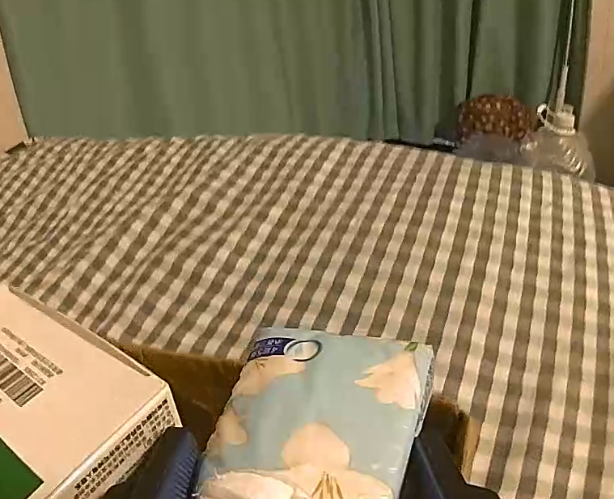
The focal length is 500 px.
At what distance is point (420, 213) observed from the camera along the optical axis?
0.394m

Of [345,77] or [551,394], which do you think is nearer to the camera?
[551,394]

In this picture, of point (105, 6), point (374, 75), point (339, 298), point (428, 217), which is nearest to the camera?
point (339, 298)

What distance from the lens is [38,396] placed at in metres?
0.109

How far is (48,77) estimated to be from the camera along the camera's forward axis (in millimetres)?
766

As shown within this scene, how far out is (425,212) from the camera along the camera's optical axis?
394mm

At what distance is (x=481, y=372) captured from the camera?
277 millimetres

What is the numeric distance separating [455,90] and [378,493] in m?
2.201

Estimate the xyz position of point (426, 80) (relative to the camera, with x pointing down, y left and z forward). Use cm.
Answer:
(-75.4, -52.1, 207.3)

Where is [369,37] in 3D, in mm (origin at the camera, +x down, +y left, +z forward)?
(-916, -264, 2001)

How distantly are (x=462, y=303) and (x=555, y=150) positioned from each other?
120.2 centimetres

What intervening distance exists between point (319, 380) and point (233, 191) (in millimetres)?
368

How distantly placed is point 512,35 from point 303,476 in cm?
218.8

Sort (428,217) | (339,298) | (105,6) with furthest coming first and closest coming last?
1. (105,6)
2. (428,217)
3. (339,298)

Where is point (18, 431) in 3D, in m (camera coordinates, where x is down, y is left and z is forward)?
(0.042, 0.070, 0.099)

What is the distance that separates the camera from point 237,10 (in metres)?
1.231

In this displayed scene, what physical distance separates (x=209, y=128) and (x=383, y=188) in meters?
0.904

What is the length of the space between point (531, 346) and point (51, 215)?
48.6 centimetres

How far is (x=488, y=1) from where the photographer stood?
1797 millimetres

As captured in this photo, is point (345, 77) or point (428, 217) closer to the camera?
point (428, 217)

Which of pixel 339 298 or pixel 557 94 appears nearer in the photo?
pixel 339 298

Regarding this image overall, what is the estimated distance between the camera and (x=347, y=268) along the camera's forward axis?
1.179 feet

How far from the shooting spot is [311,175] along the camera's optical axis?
469 millimetres
